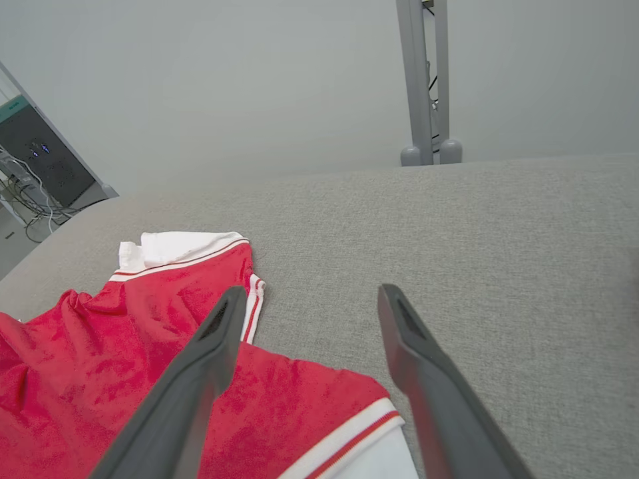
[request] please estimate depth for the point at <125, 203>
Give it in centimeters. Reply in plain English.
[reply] The distance from the camera to the point at <125, 203> is 54.7 cm.
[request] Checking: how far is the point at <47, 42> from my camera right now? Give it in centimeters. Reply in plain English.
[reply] The depth of the point at <47, 42> is 68.3 cm.
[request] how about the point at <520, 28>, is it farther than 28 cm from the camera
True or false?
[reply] true
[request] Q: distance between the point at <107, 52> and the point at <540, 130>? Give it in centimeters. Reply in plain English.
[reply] The point at <540, 130> lies at a distance from the point at <107, 52> of about 86.4 cm.
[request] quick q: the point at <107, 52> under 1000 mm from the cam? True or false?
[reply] true
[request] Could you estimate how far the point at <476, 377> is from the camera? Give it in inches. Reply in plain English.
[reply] In this image, the depth of the point at <476, 377> is roughly 7.4 in.
